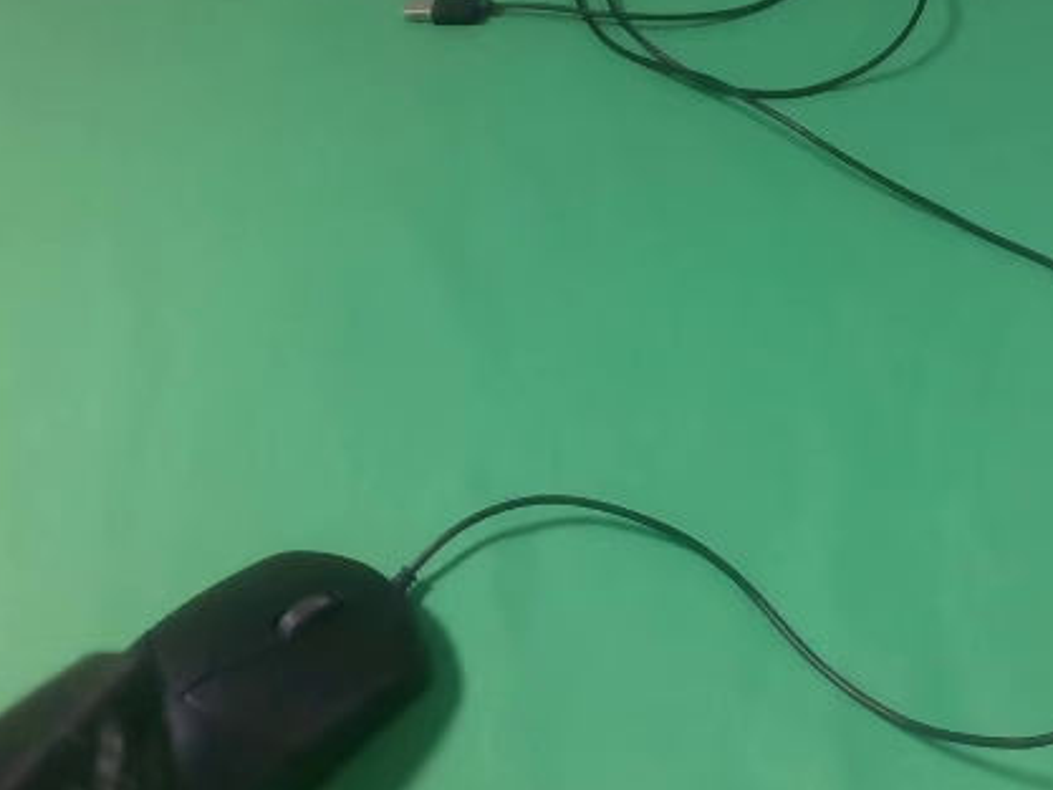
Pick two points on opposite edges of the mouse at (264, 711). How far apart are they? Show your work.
Actual size ≈ 5.8 cm
Edges: (170, 616), (326, 774)
Size in the image = √((326 - 170)² + (774 - 616)²) = 222 px
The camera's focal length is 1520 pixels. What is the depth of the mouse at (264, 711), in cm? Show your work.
Depth = focal length × actual size / size in the image = 1520 × 5.8 / 222 = 39.7 cm
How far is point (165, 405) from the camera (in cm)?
48.6
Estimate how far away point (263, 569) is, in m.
0.415
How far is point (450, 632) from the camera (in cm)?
41.9
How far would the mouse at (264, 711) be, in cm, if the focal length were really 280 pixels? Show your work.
Depth = focal length × actual size / size in the image = 280 × 5.8 / 222 = 7.3 cm
